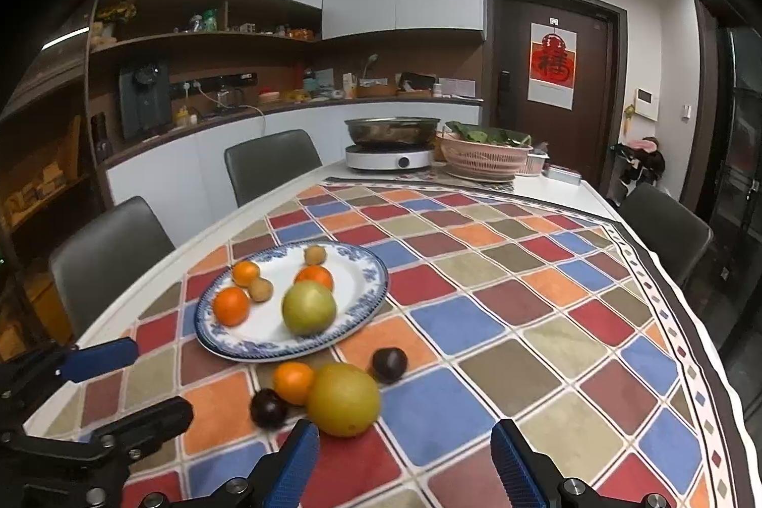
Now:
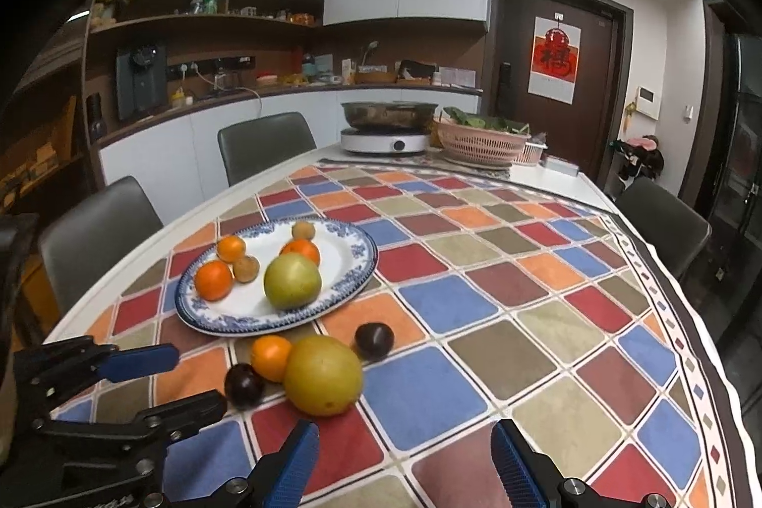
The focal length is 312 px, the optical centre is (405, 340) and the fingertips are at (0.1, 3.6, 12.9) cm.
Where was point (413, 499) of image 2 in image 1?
out of view
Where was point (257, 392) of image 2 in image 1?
[281, 415]
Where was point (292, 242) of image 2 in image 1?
[305, 269]
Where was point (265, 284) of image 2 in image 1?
[282, 311]
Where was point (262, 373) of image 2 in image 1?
[285, 397]
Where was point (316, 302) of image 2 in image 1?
[332, 327]
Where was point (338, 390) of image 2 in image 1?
[358, 413]
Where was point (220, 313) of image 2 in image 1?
[239, 338]
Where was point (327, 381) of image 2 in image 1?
[347, 405]
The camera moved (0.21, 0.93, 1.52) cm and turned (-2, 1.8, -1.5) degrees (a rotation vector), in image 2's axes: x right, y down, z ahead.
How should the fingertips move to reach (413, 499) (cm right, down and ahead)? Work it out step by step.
In image 1: out of view, so can't triangulate
Depth ~ 15.3 cm
Right of the camera ~ 0.4 cm
Down from the camera ~ 8.6 cm
From the fingertips = (right, down, depth) - fingertips = (0.4, 8.6, 15.3) - (0.1, 3.6, 12.9) = (0.3, 5.0, 2.4) cm
Between the fingers? no
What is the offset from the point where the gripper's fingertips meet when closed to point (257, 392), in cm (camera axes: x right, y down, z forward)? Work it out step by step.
In image 1: (281, 415)
Lens distortion: too large to triangulate
Depth ~ 17.8 cm
Right of the camera ~ -9.2 cm
Down from the camera ~ 3.3 cm
From the fingertips = (right, down, depth) - fingertips = (-9.2, 3.3, 17.8) - (0.1, 3.6, 12.9) = (-9.3, -0.3, 4.9) cm
Between the fingers? no
